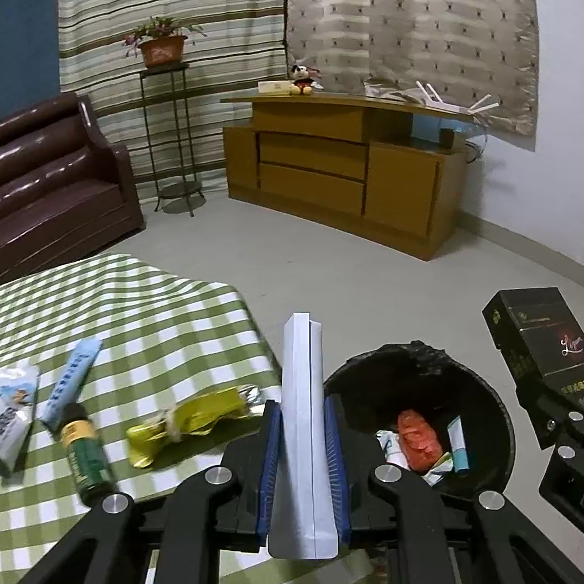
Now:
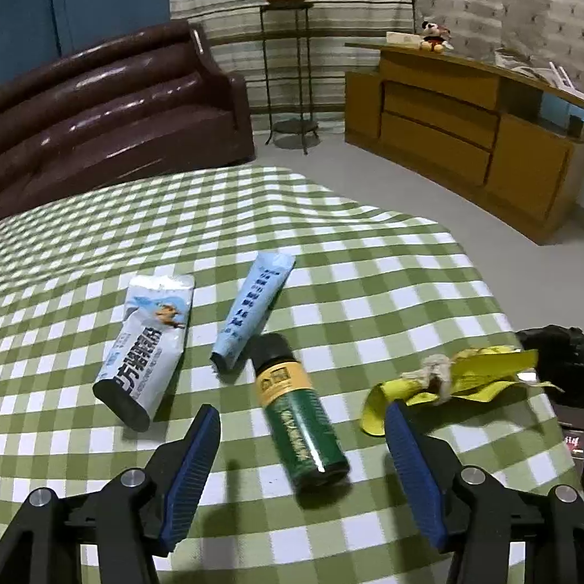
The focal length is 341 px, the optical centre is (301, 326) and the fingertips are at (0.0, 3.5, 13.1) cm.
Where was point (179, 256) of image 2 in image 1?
[34, 350]
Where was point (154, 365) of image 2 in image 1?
[9, 432]
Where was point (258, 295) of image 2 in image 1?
[71, 375]
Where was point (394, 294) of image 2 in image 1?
[167, 358]
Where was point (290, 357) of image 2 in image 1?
[83, 417]
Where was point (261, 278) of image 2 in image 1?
[75, 362]
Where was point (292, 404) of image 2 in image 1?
[75, 449]
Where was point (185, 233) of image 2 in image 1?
[43, 328]
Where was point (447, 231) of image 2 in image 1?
[233, 290]
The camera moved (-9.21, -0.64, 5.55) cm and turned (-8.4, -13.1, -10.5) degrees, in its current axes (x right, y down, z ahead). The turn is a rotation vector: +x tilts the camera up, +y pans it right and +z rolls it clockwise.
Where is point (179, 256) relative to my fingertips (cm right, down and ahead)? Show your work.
In image 1: (34, 350)
Lens distortion: too large to triangulate
Depth ~ 22.4 cm
Right of the camera ~ -8.6 cm
Down from the camera ~ -4.9 cm
From the fingertips = (right, down, depth) - fingertips = (-8.6, -4.9, 22.4) - (0.0, 3.5, 13.1) = (-8.6, -8.4, 9.3) cm
If I closed now, would that point be between the fingertips? no
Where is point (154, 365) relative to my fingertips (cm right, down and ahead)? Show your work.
In image 1: (9, 432)
Lens distortion: too large to triangulate
Depth ~ 14.3 cm
Right of the camera ~ -6.6 cm
Down from the camera ~ 1.8 cm
From the fingertips = (right, down, depth) - fingertips = (-6.6, 1.8, 14.3) - (0.0, 3.5, 13.1) = (-6.6, -1.7, 1.2) cm
If I closed now, would that point be between the fingertips? no
